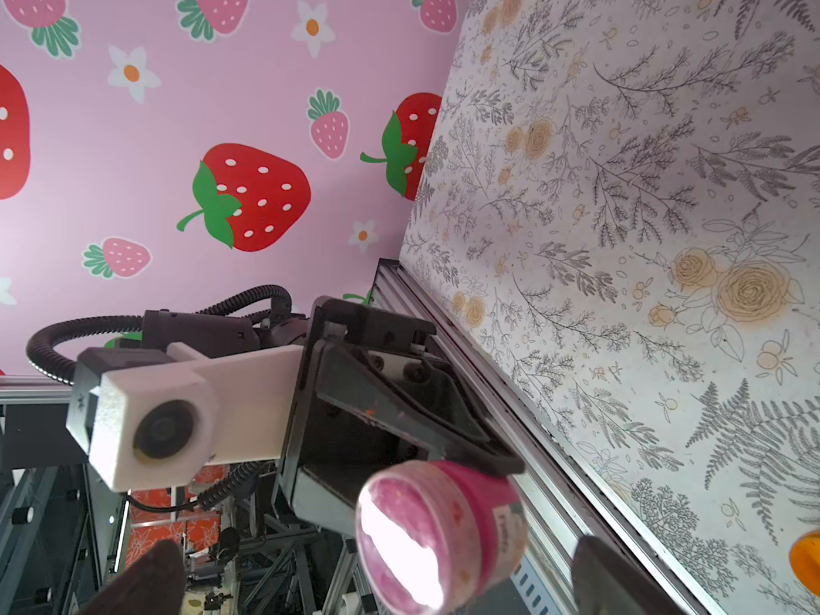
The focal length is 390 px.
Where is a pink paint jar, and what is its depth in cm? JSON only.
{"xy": [441, 520], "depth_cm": 9.0}
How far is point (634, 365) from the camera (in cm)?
33.9
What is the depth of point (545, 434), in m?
0.428
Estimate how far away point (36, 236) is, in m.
0.598
